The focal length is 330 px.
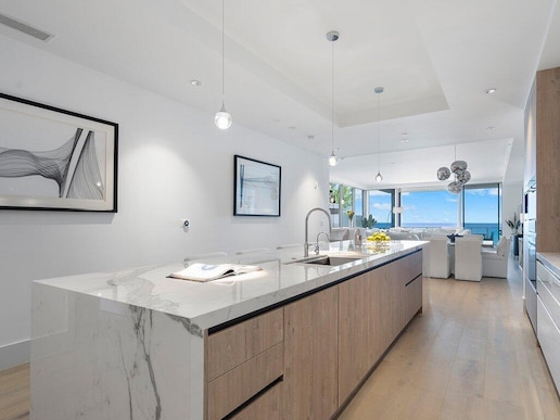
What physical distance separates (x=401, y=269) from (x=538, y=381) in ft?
3.99

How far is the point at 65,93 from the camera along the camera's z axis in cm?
287

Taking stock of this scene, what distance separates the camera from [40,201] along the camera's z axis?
2686mm

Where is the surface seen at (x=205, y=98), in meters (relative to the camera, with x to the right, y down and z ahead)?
(-0.81, -1.23, 3.66)

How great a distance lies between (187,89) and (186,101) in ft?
1.16

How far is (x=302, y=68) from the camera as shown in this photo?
3.43 m

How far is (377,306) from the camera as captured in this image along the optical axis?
235 centimetres

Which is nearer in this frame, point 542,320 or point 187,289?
point 187,289

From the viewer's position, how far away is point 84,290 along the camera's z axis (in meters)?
1.37

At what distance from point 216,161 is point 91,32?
6.72 ft

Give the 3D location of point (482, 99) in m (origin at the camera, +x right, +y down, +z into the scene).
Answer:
(2.24, -1.22, 3.53)

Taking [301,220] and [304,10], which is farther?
[301,220]

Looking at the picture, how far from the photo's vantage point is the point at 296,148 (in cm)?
592

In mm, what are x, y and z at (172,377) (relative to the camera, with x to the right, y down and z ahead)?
(-325, 506, 1007)

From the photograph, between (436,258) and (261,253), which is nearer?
(261,253)

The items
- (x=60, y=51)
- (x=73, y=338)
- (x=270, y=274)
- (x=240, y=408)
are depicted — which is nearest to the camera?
(x=240, y=408)

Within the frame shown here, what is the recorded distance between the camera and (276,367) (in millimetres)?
1287

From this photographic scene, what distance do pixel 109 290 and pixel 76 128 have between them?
2132 mm

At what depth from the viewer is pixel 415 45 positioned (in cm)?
296

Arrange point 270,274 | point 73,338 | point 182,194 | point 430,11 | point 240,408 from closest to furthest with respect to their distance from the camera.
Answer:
point 240,408
point 73,338
point 270,274
point 430,11
point 182,194

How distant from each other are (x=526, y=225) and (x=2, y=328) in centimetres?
501

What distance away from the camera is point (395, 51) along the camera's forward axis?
121 inches

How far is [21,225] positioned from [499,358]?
391cm
